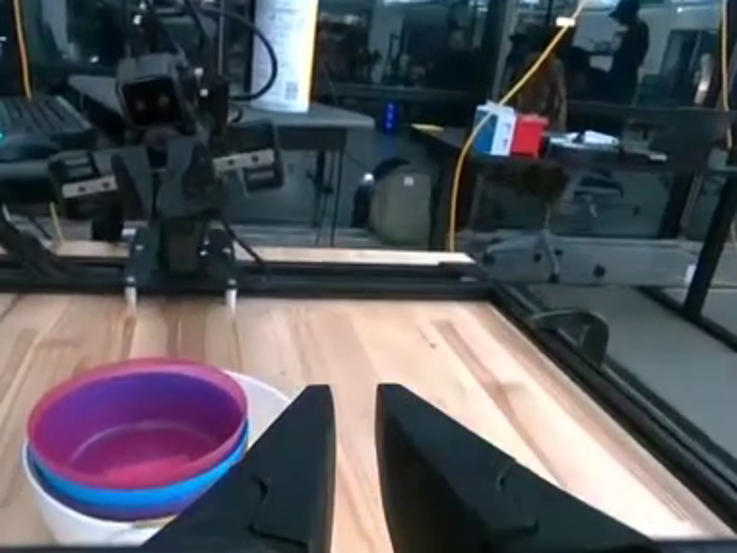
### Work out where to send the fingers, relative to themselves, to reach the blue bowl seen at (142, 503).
Should be 85 mm to the left, 136 mm down and 146 mm forward.

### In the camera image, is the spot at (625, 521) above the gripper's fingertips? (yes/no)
No.

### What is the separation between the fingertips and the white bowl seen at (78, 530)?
The fingertips are 232 mm from the white bowl seen at (78, 530).

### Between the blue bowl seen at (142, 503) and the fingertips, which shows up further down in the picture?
The blue bowl seen at (142, 503) is further down in the picture.

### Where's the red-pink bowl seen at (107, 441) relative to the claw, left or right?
Left, judging by the image.

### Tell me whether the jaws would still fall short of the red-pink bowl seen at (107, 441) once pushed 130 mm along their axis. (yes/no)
Yes

